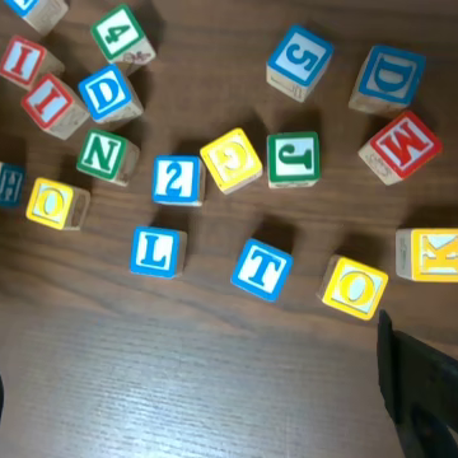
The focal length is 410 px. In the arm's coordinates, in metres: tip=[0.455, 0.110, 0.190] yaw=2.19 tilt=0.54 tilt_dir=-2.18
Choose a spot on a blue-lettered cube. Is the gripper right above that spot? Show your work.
Blue-lettered cube: at (265, 262)
Spot straight below the gripper: (235, 298)
Error right in the picture ≈ 0.020 m
Error up in the picture ≈ 0.025 m
Picture right, in the arm's axes = (cos(yaw), sin(yaw)) = (cos(2.19), sin(2.19)) = (-0.580, 0.814)
Picture up, in the arm's axes = (-sin(yaw), cos(yaw)) = (-0.814, -0.580)
Move = error right * picture right + error up * picture up = 0.020 * (-0.580, 0.814) + 0.025 * (-0.814, -0.580) = (-0.032, 0.002) m
Goal = tip + move = (0.455, 0.110) + (-0.032, 0.002) = (0.423, 0.112) m
Length of the move = sqrt((-0.032)^2 + 0.002^2) = 0.032 m
Lined up (within 0.02 m)? 0.032 >= 0.02, so no
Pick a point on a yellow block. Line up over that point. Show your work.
Yellow block: at (52, 195)
Spot straight below the gripper: (235, 298)
Error right in the picture ≈ -0.122 m
Error up in the picture ≈ 0.070 m
Picture right, in the arm's axes = (cos(yaw), sin(yaw)) = (cos(2.19), sin(2.19)) = (-0.580, 0.814)
Picture up, in the arm's axes = (-sin(yaw), cos(yaw)) = (-0.814, -0.580)
Move = error right * picture right + error up * picture up = -0.122 * (-0.580, 0.814) + 0.070 * (-0.814, -0.580) = (0.014, -0.140) m
Goal = tip + move = (0.455, 0.110) + (0.014, -0.140) = (0.469, -0.030) m
Length of the move = sqrt(0.014^2 + (-0.140)^2) = 0.141 m
Lined up to begin with (within 0.02 m)? 0.141 >= 0.02, so no
